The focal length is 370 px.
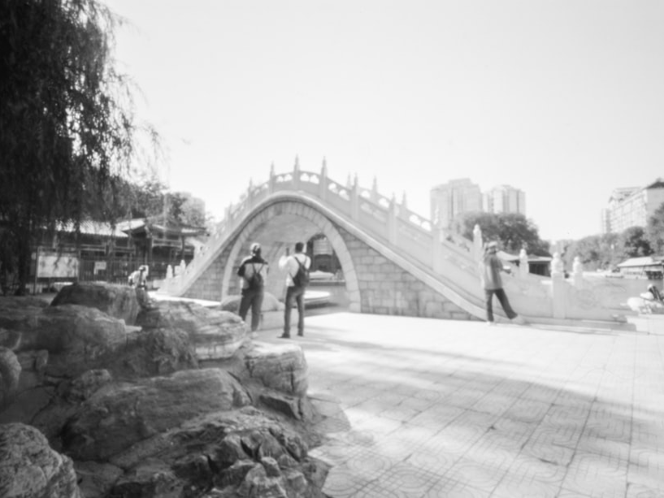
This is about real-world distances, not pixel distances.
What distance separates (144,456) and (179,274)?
19302 mm

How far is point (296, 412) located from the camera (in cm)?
281

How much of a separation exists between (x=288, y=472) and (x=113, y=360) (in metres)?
1.48

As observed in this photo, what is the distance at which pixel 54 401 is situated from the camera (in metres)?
2.31

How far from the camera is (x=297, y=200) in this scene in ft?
45.2

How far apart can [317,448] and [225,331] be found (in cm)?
122

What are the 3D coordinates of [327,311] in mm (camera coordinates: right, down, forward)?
(-140, 2067, 12358)

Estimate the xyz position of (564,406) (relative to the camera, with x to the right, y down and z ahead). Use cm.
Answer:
(206, 140, 321)

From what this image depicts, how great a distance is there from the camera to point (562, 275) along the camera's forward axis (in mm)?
8292

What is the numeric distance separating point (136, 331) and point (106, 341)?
0.22m

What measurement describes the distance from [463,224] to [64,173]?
44.6 meters

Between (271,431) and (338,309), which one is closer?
(271,431)

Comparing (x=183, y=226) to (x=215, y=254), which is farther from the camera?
(x=183, y=226)

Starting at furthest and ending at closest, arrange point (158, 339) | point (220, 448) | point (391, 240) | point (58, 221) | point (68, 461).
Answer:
1. point (391, 240)
2. point (58, 221)
3. point (158, 339)
4. point (220, 448)
5. point (68, 461)

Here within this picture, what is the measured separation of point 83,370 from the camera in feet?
8.37

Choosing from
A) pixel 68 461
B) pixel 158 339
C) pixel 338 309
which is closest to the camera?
pixel 68 461

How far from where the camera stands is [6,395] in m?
2.06

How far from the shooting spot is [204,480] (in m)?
1.85

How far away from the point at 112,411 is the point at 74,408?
32 cm

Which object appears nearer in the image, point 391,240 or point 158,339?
point 158,339

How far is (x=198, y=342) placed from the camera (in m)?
3.04

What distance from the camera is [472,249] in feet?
38.3

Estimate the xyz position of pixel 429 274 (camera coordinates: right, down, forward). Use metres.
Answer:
(2.62, 0.68, 9.88)
